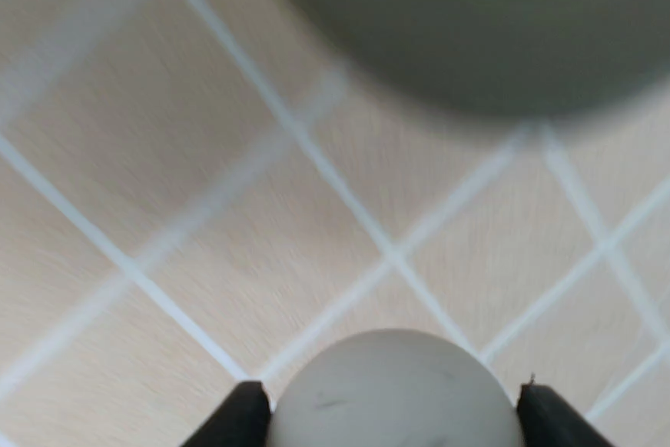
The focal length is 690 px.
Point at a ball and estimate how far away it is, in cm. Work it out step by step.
Pixel: (396, 443)
Endpoints: (269, 430), (520, 430)
Apparent size = 520 - 269 = 251 px
Physical size ≈ 3.6 cm
Distance = focal length * physical size / apparent size = 690 * 3.6 / 251 = 9.9 cm
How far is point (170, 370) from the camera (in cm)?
16.4
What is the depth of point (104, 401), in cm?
16.2
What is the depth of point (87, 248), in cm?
15.0
